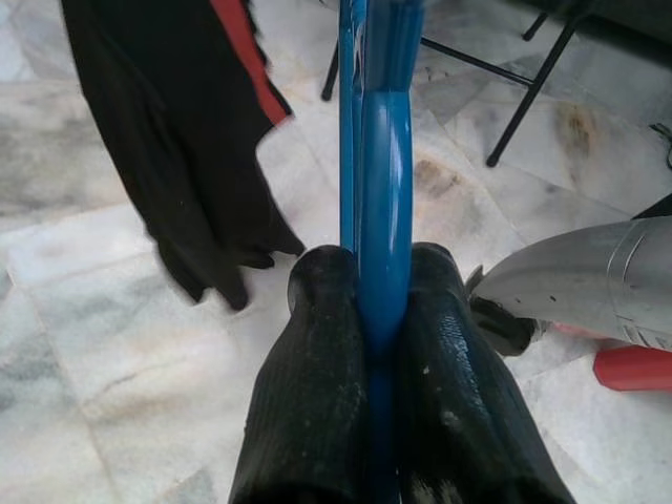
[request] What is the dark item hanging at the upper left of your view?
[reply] Black cloth with a red strip
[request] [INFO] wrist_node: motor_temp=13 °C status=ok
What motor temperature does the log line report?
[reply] The log line reports a motor temperature of 13 °C.
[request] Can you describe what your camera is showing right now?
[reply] Two black gripper fingers are closed around a shiny blue bar above a pale tiled floor, with black and red cloth on the left and a silver rounded object on the right.
[request] Give me the depth of the blue bar @ column 376, row 156. Answer in a sentence.
[reply] The distance from the camera to the blue bar @ column 376, row 156 comes out to 7.1 cm.
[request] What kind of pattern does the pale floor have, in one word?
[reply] Marbled
